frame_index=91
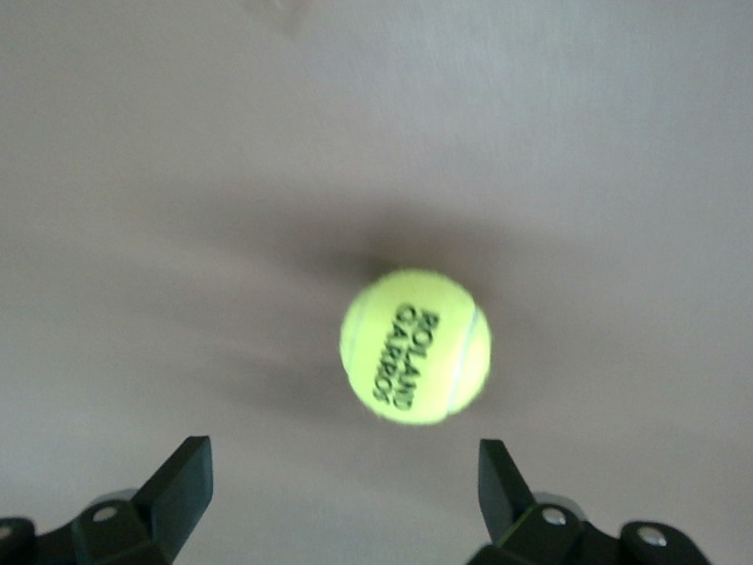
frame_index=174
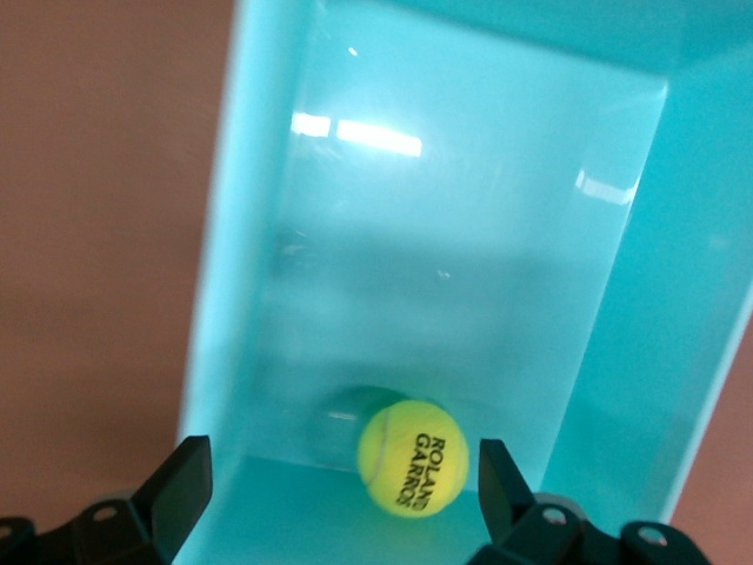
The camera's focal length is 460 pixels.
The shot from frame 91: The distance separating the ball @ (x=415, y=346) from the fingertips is 0.049m.
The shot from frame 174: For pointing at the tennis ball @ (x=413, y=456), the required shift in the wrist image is down.
